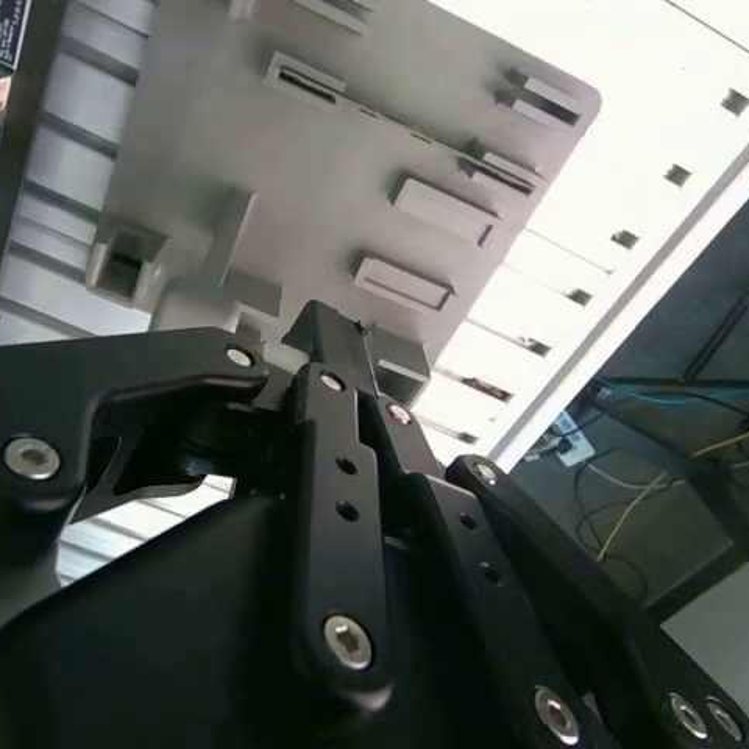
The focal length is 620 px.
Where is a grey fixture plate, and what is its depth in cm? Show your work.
Position in the image: (214, 131)
Edge pixels: (130, 116), (528, 216)
Apparent span = sqrt((528 - 130)^2 + (216 - 116)^2) = 410 px
Physical span ≈ 21.7 cm
Distance from the camera = focal length * physical span / apparent span = 620 * 21.7 / 410 = 32.8 cm
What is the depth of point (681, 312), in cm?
120.3
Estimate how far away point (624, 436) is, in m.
1.35
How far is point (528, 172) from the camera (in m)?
0.30
